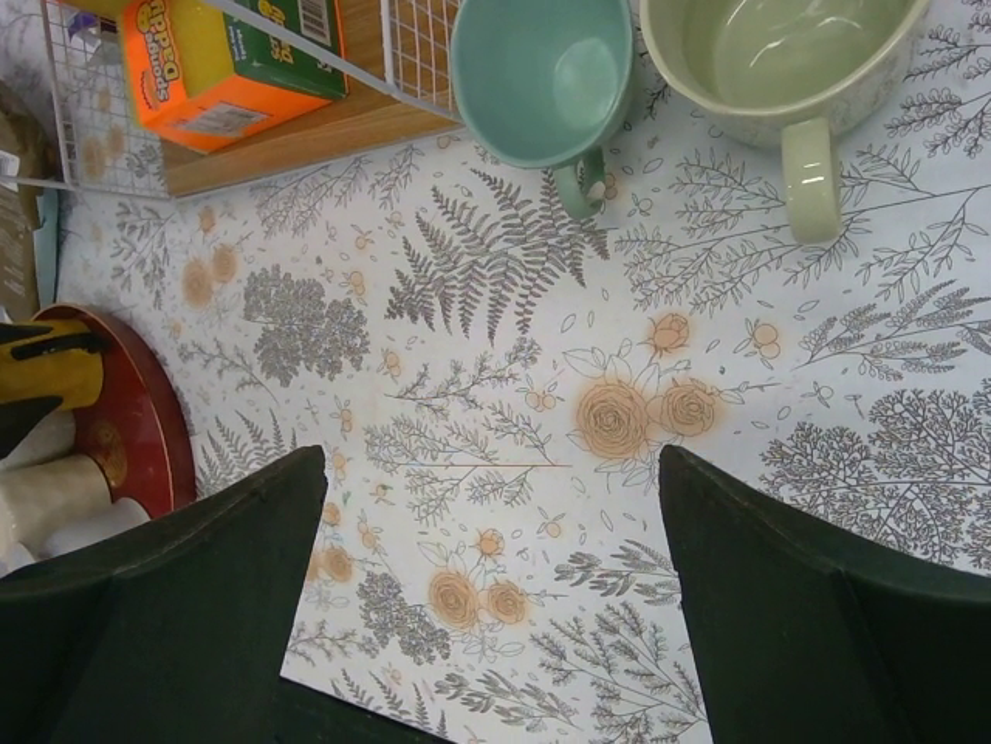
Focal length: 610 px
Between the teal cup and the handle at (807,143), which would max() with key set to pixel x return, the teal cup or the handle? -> The handle
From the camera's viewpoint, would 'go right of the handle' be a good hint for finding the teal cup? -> No
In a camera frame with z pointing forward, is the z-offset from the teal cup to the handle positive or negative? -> Negative
